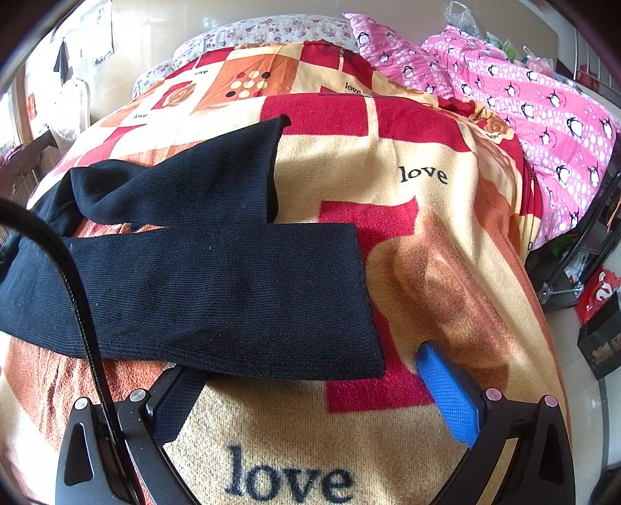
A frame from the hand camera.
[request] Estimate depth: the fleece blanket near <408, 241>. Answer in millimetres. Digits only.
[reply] 161
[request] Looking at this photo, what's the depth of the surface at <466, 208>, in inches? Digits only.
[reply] 6.6
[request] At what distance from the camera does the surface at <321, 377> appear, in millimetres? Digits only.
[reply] 87
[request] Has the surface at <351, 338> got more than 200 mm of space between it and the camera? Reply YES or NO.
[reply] NO
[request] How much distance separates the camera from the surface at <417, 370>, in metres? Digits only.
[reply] 0.103
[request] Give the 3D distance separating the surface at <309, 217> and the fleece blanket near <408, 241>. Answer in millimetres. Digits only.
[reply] 75
